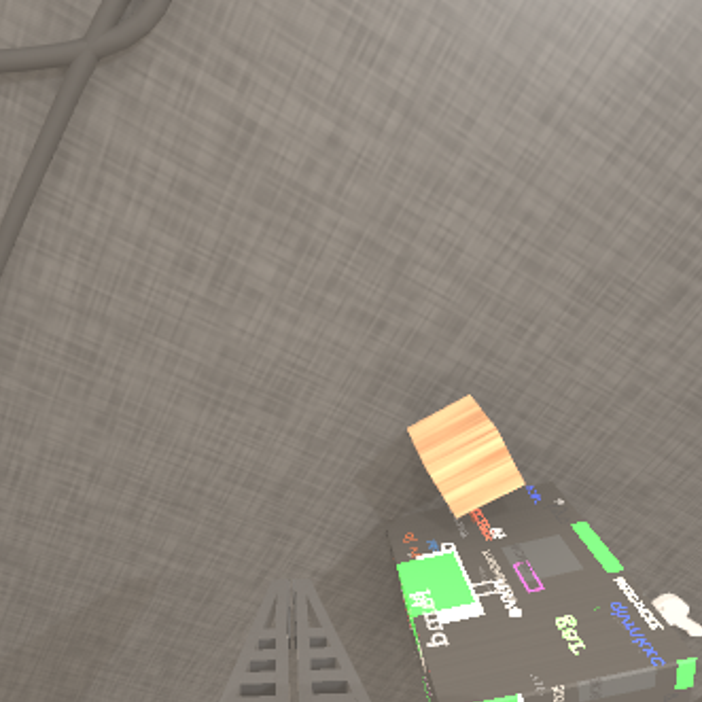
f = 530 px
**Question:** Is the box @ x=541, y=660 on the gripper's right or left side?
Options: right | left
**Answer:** right

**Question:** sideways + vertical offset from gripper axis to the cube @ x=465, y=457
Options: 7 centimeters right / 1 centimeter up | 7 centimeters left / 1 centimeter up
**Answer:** 7 centimeters right / 1 centimeter up

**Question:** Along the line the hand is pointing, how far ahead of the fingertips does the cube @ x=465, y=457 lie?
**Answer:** 5 centimeters.

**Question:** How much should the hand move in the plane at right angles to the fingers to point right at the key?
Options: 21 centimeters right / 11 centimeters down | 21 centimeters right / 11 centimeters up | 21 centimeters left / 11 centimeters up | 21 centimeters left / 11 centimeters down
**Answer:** 21 centimeters right / 11 centimeters down

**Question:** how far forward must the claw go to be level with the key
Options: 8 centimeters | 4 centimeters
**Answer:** 8 centimeters

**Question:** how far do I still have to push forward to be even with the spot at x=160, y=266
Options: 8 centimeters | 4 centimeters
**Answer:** 8 centimeters

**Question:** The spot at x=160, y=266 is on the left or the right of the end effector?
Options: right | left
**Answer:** left

